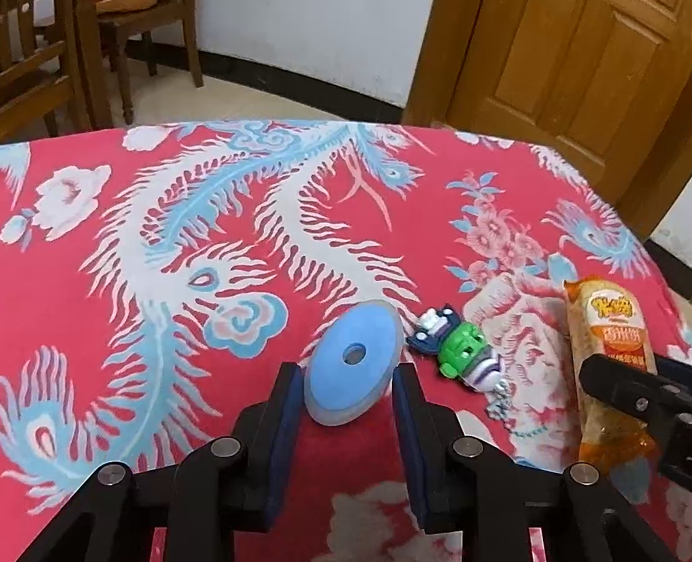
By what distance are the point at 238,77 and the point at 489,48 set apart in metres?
1.050

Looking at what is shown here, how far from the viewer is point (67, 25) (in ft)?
1.830

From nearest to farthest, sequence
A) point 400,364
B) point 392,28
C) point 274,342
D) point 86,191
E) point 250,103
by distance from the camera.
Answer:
point 400,364 → point 274,342 → point 86,191 → point 392,28 → point 250,103

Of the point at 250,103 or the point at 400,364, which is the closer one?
the point at 400,364

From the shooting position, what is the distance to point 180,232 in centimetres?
19.3

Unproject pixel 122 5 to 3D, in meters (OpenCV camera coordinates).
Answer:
(-0.833, -1.015, 0.971)

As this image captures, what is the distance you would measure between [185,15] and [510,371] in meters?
1.646

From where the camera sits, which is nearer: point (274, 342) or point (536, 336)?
point (274, 342)

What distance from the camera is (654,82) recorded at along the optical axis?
863 millimetres

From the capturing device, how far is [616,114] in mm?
1029

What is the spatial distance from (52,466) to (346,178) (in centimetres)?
22.8

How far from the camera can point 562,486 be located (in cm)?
6.5

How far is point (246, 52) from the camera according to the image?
1.368 m

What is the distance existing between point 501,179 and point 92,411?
300mm

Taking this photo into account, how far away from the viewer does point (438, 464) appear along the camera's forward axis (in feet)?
0.252

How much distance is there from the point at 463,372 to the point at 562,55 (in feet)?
4.583

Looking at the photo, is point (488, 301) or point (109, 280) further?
point (488, 301)

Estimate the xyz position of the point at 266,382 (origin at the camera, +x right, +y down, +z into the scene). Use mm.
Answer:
(-32, 41, 150)

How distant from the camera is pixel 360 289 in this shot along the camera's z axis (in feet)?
0.615

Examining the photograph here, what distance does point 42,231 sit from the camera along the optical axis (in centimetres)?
17.8

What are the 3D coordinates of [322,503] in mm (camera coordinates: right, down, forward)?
(-9, 80, 123)

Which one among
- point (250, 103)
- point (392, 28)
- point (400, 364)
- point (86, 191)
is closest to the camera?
point (400, 364)

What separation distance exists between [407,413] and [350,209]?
0.149 meters
